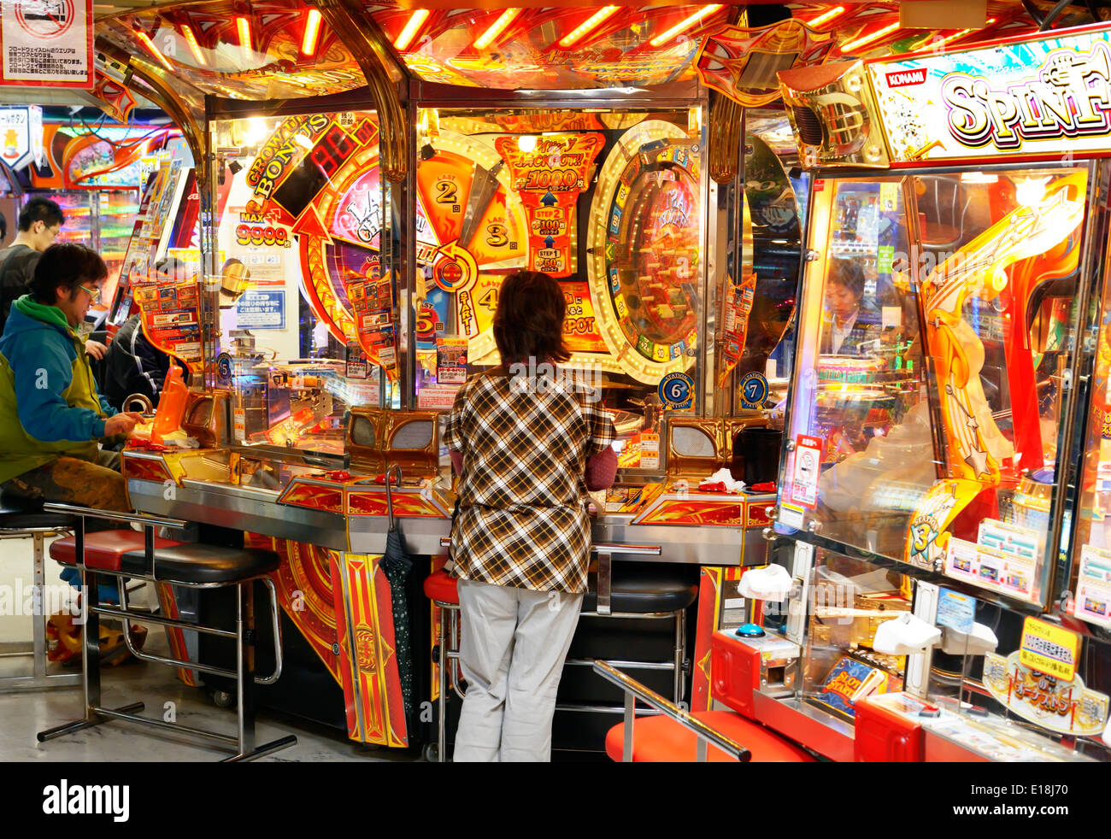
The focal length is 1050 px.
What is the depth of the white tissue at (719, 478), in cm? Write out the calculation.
Edge pixels: (699, 482), (745, 486)
Physical size ≈ 15.2 cm
Size in the image = √((745 − 699)² + (486 − 482)²) = 46 px
Depth = focal length × physical size / size in the image = 1050 × 15.2 / 46 = 347.0 cm
